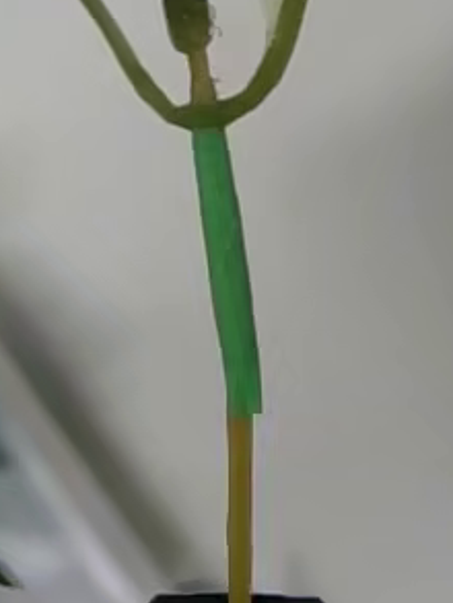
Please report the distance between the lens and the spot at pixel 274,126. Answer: 0.341 m
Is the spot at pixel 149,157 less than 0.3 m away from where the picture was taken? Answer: no
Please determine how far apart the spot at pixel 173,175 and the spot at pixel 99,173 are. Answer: 0.036 m
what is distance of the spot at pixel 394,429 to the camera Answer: 0.352 m
